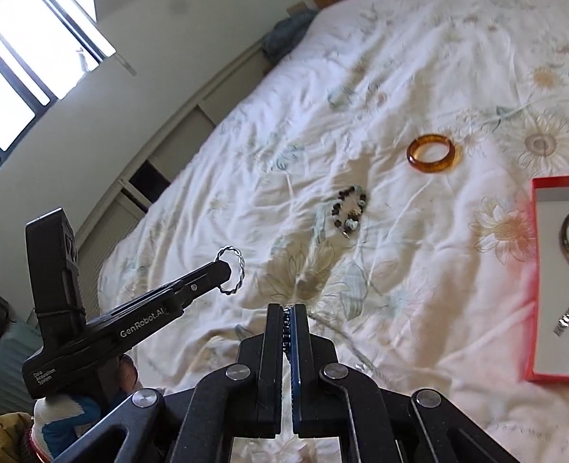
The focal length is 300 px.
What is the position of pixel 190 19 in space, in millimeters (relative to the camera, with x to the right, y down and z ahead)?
(-578, -1303, 1432)

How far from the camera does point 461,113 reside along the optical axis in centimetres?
40.0

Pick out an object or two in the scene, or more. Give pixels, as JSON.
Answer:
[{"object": "window", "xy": [3, 66]}, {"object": "thin silver chain", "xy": [351, 344]}, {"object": "red box", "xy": [543, 245]}]

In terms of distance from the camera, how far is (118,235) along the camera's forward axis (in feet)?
4.503

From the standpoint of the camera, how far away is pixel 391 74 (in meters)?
0.614

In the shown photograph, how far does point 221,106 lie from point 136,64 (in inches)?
23.73

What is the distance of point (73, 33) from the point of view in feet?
3.632

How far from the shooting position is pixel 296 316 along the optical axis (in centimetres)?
11.0

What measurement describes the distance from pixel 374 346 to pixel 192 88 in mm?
1706

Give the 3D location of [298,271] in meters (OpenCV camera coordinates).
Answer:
(0.019, 0.055, 0.402)

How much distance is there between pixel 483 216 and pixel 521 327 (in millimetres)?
137

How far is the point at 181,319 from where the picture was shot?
46.7 centimetres

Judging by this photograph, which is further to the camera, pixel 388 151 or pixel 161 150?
pixel 161 150

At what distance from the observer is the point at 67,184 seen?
113.2 centimetres

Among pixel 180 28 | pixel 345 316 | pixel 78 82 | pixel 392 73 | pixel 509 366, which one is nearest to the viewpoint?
pixel 509 366

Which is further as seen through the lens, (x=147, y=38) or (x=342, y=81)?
(x=147, y=38)

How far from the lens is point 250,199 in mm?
543

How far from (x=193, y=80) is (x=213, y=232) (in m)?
1.380
